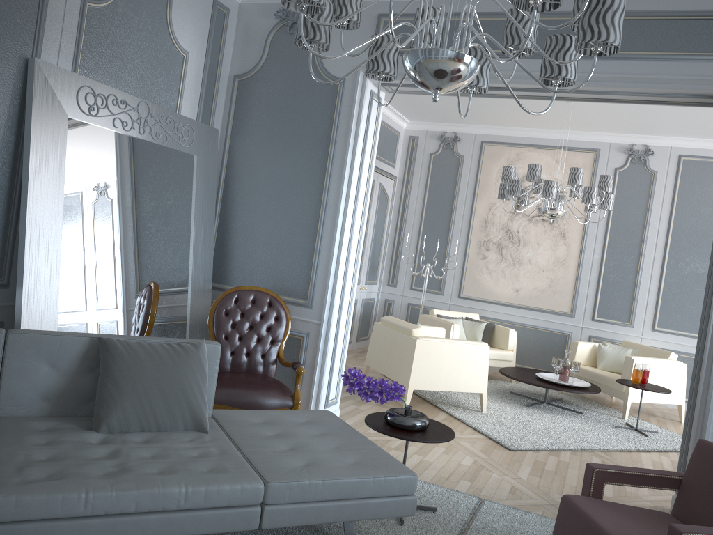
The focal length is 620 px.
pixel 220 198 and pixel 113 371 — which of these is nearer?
pixel 113 371

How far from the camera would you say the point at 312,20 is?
183 cm

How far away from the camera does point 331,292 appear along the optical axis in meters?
3.82

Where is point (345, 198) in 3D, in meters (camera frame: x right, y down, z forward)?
(-0.07, -0.36, 3.81)

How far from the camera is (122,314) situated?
3309 millimetres

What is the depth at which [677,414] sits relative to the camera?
6.03 meters

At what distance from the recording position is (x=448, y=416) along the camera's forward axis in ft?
15.2

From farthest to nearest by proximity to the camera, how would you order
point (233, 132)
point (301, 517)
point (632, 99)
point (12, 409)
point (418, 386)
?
point (418, 386) > point (233, 132) > point (632, 99) > point (12, 409) > point (301, 517)

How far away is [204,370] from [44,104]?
145 centimetres

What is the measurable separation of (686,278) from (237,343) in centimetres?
487

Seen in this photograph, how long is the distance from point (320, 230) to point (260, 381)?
38.7 inches

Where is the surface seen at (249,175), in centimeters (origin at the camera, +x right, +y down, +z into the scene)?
(-70, -54, 406)

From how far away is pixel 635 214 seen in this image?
651 centimetres

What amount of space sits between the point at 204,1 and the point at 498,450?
337 centimetres

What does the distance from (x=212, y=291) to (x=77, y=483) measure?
2.40 metres

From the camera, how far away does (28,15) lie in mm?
2753

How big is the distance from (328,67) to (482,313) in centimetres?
403

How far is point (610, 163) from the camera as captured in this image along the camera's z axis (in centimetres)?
662

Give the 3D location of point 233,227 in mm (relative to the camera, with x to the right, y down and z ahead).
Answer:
(-815, -194, 4095)

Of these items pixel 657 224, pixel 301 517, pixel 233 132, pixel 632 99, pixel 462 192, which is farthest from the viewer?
pixel 462 192

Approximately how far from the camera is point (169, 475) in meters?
1.92

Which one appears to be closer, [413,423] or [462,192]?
[413,423]

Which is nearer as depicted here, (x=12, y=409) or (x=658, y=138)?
(x=12, y=409)
